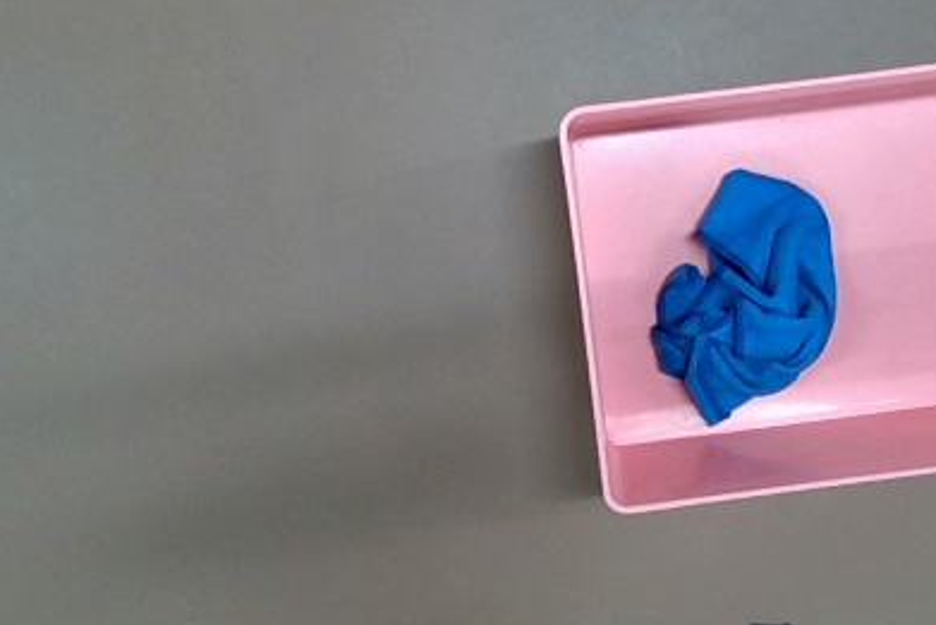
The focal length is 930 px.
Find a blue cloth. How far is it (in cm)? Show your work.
Pixel: (740, 329)
Opposite edges: (695, 400), (812, 196)
Size in pixels = √((812 − 695)² + (400 − 196)²) = 235 px
Physical size ≈ 15.6 cm
Depth = focal length × physical size / size in pixels = 930 × 15.6 / 235 = 61.7 cm
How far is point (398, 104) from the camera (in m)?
0.61
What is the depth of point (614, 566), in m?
0.67
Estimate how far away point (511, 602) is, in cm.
66.9
